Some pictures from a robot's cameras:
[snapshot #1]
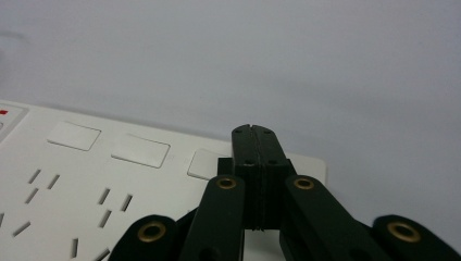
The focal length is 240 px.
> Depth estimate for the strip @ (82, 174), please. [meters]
0.119 meters.
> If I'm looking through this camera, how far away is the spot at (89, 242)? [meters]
0.100 meters.
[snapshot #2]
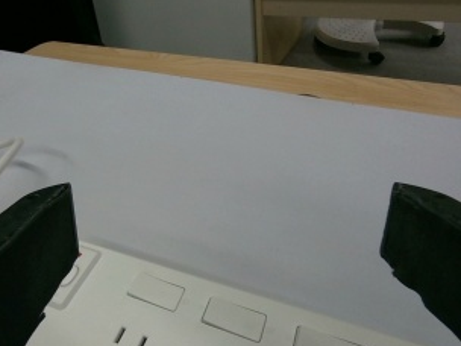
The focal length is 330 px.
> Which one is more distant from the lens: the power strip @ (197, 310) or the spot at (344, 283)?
The spot at (344, 283).
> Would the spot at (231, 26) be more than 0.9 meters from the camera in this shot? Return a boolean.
True
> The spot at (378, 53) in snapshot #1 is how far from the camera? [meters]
0.175 meters.
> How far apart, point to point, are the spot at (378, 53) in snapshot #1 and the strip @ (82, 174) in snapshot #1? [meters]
0.210 meters.
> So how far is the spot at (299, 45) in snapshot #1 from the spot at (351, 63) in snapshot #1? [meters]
0.042 meters.
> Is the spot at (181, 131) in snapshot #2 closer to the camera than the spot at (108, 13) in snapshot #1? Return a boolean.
False
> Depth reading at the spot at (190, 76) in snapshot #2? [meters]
0.442 meters.
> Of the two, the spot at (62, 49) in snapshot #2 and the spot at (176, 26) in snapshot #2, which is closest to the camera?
The spot at (62, 49) in snapshot #2.
